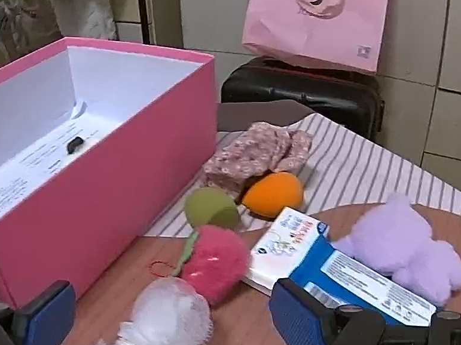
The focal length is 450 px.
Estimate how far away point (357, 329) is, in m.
0.088
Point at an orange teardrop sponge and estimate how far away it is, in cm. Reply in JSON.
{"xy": [277, 190], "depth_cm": 37.2}
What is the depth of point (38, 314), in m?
0.110
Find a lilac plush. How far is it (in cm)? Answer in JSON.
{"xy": [390, 239], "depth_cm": 31.3}
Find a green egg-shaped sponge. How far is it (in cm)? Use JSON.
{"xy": [207, 204], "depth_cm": 36.2}
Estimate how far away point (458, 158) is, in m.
1.006
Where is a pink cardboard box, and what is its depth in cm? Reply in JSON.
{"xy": [40, 215], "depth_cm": 27.0}
